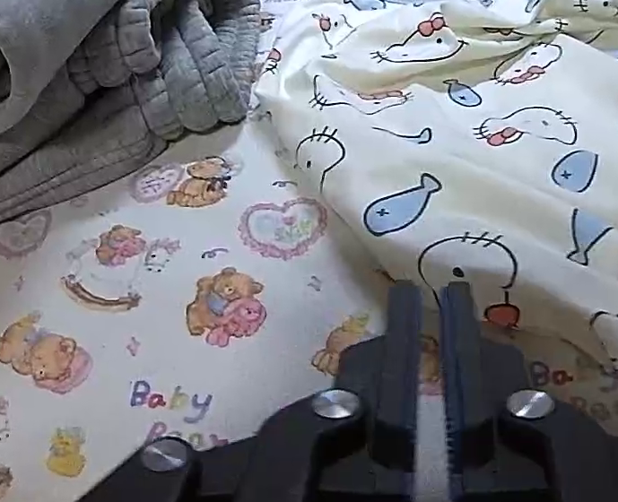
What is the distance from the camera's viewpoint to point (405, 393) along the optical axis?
0.292ft

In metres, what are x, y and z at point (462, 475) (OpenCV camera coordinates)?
(0.020, 0.033, 0.073)

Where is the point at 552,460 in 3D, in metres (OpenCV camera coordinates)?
(0.032, 0.030, 0.067)

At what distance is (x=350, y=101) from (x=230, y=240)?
3.59 inches

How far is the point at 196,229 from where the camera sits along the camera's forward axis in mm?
229

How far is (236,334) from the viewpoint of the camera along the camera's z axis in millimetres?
193

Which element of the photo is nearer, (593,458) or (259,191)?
(593,458)

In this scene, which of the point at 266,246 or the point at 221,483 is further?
the point at 266,246

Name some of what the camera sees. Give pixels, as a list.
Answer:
- folded grey garment (4,92)

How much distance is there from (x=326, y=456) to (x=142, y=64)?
0.677 ft

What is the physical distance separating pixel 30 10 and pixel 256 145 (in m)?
0.128

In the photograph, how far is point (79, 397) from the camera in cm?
18.1

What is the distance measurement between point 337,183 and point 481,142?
0.226 feet

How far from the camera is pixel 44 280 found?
220 mm

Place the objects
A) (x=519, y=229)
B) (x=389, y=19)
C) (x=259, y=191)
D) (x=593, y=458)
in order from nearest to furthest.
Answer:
(x=593, y=458) < (x=519, y=229) < (x=259, y=191) < (x=389, y=19)

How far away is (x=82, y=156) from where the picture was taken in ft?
0.790

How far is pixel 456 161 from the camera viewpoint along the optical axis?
0.691ft

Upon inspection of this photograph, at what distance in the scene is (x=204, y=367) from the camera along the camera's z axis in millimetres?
185
